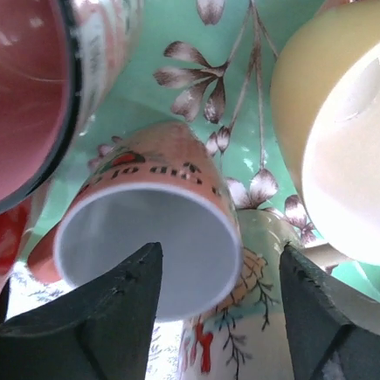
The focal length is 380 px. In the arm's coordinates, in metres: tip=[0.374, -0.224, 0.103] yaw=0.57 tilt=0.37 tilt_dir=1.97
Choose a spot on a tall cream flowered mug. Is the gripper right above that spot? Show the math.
Tall cream flowered mug: at (238, 341)
Spot straight below the gripper: (219, 252)
Error right in the image: about 0.006 m
Error up in the image: about -0.019 m
Image right, in the arm's axes = (cos(yaw), sin(yaw)) = (cos(0.57), sin(0.57)) = (0.842, 0.540)
Image up, in the arm's axes = (-sin(yaw), cos(yaw)) = (-0.540, 0.842)
Move = error right * image right + error up * image up = 0.006 * (0.842, 0.540) + (-0.019) * (-0.540, 0.842) = (0.015, -0.013) m
Target = tip + move = (0.374, -0.224) + (0.015, -0.013) = (0.389, -0.237) m
Length of the move = sqrt(0.015^2 + (-0.013)^2) = 0.01985 m
Lined up (within 0.02 m)? 0.01985 < 0.02, so yes
